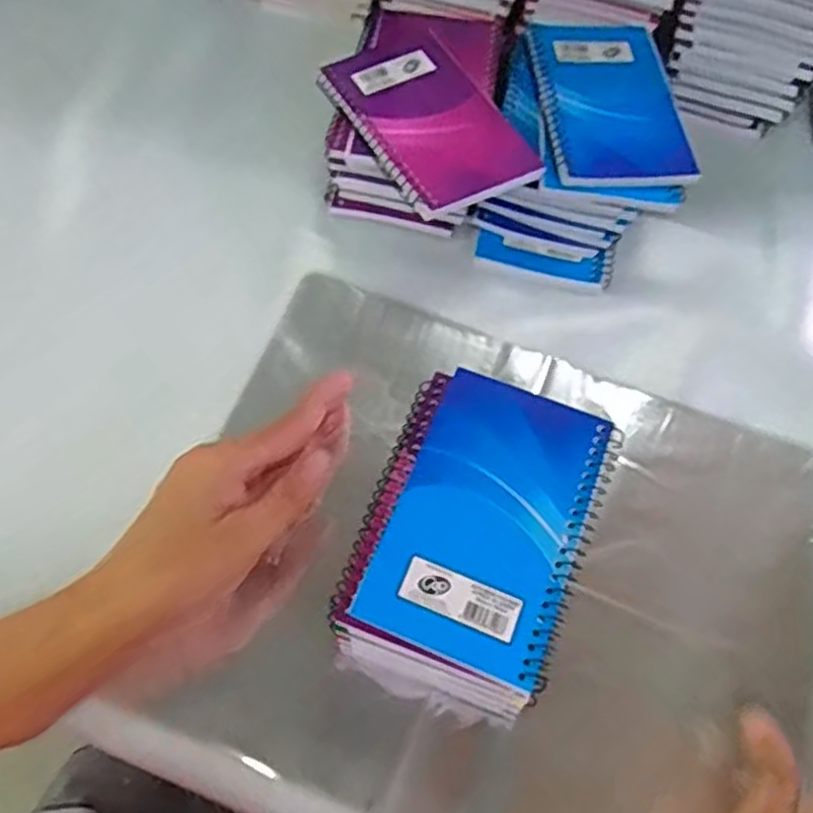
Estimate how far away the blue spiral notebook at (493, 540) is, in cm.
33.5
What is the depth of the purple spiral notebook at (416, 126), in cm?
44.6
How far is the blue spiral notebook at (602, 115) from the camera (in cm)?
45.9
